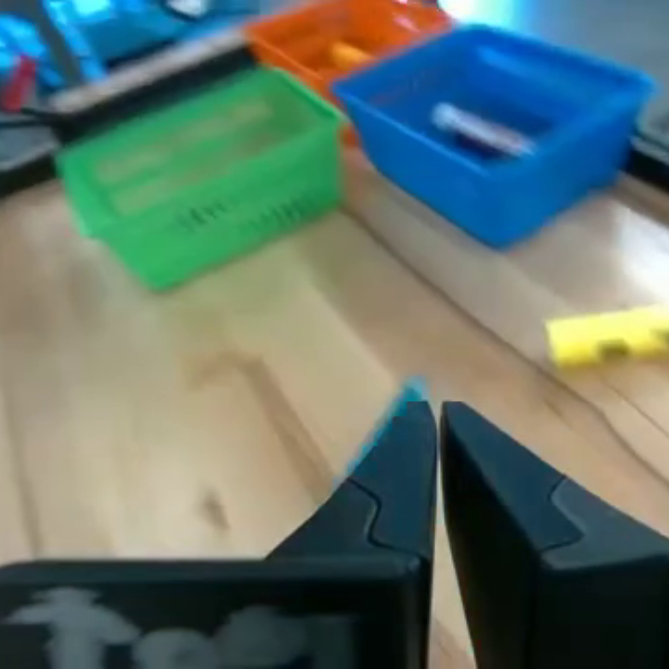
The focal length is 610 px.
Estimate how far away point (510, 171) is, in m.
0.28
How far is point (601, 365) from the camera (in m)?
0.26
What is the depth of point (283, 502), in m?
0.24
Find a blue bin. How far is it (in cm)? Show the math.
Location: (554, 93)
Edges: (391, 179), (617, 66)
Apparent size = sqrt((617 - 391)^2 + (179 - 66)^2) = 253 px
True size ≈ 13.7 cm
Distance = focal length * true size / apparent size = 610 * 13.7 / 253 = 33.0 cm
